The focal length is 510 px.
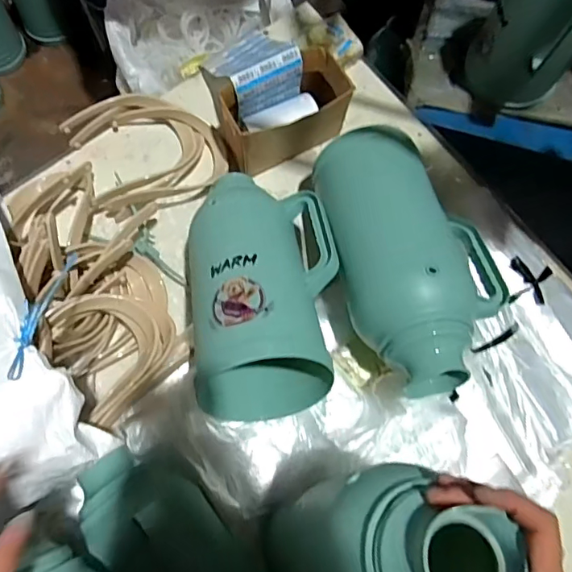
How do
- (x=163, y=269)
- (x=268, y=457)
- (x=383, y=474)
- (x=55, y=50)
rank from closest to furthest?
(x=383, y=474), (x=268, y=457), (x=163, y=269), (x=55, y=50)

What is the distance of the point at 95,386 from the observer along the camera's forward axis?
0.751m

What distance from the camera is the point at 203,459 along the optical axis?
0.638 meters

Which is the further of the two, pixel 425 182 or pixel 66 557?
pixel 425 182

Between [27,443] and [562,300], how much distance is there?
74.6 centimetres

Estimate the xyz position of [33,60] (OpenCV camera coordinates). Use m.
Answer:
(-0.751, -0.666, 1.474)

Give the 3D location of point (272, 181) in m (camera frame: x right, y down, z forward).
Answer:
(-0.023, -0.166, 0.820)

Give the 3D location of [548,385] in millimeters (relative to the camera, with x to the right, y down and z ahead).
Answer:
(372, 143, 755)

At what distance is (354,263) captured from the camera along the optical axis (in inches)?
25.41

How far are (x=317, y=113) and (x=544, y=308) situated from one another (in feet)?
1.445

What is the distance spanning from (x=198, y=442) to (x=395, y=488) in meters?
0.313

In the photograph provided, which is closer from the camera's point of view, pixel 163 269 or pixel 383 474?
pixel 383 474

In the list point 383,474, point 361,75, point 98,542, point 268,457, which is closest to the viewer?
point 383,474

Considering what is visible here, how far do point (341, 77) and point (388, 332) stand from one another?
38.7 cm

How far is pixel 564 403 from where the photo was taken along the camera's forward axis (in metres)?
0.754

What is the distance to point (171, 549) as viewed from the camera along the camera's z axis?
0.483m

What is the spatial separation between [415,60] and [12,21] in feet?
3.844

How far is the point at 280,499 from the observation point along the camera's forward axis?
64.4 cm

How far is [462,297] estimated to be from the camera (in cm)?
60.5

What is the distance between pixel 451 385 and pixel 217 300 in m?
0.284

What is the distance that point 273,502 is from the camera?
0.643m

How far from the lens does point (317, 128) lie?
0.795 meters

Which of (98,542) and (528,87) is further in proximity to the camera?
(528,87)
